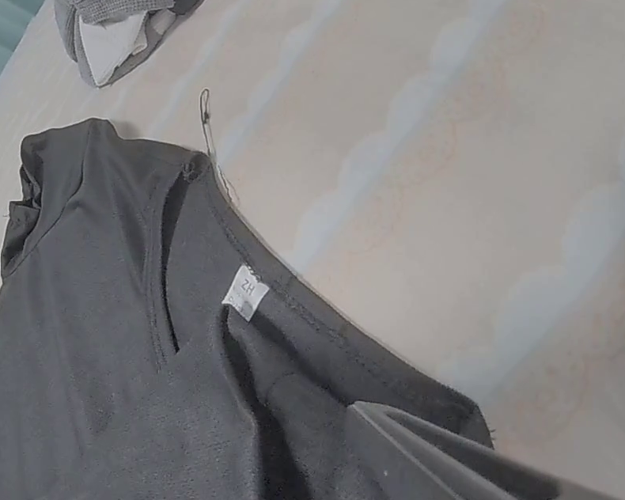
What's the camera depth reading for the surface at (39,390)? 0.225 m
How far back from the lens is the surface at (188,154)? 0.213 m
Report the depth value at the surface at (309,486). 0.119 m
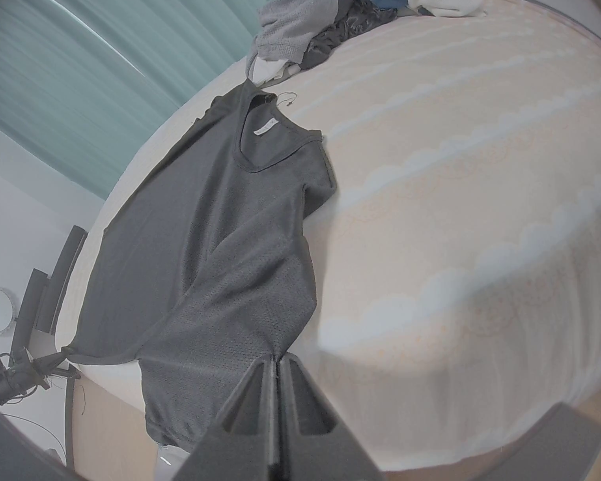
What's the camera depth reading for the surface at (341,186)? 0.139 m
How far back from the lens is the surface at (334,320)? 0.099 m
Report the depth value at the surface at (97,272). 0.321 m
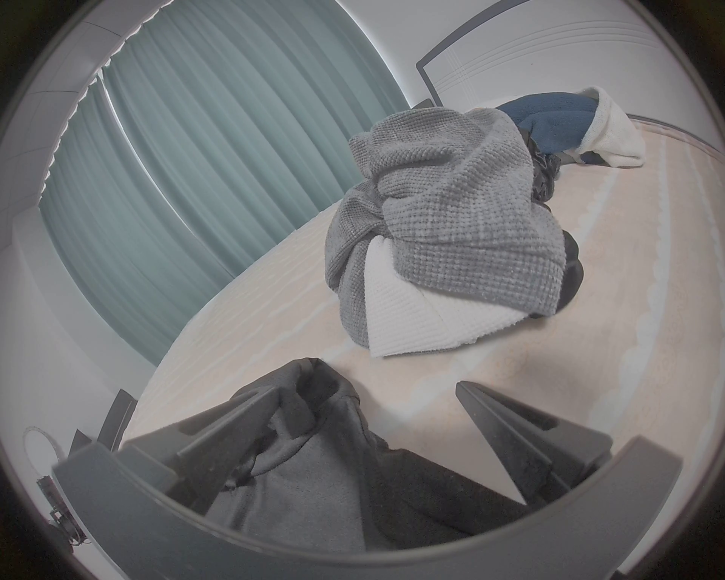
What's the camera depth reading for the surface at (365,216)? 0.176 m
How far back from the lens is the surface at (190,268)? 1.191 m
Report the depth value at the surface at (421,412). 0.094 m
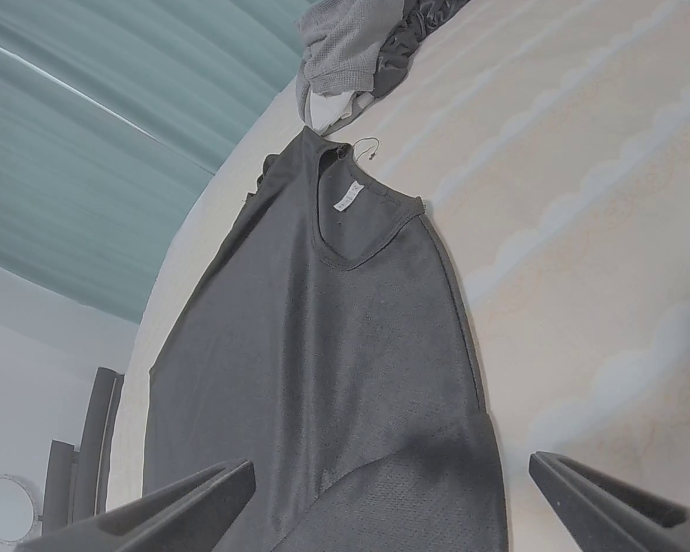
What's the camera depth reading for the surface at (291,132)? 0.584 m
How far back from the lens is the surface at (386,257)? 0.197 m
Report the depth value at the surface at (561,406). 0.088 m
